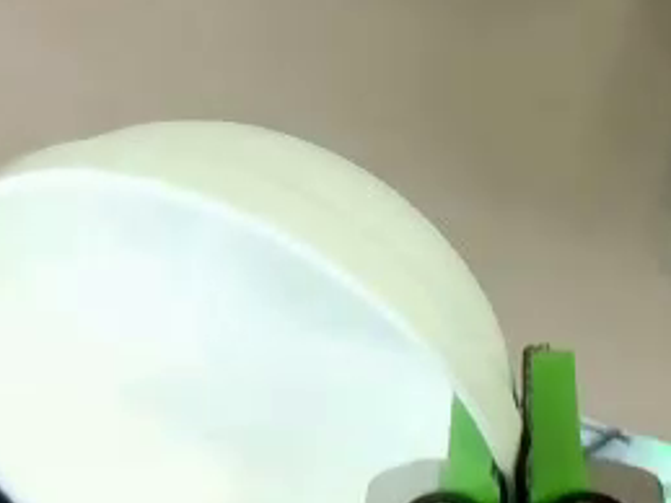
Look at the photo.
From where this photo was taken, how far away is the point at [208, 16] (cm)? Roughly is fine. The distance from the camera to the point at [208, 16] is 33 centimetres.
The point at [651, 421] nearer to the lens than the point at [172, 327]? True or false? False
Estimate the camera's range to the point at [560, 486]. Give it in cm. Roughly is fine. Looking through the camera, the point at [560, 486] is about 11 centimetres away.
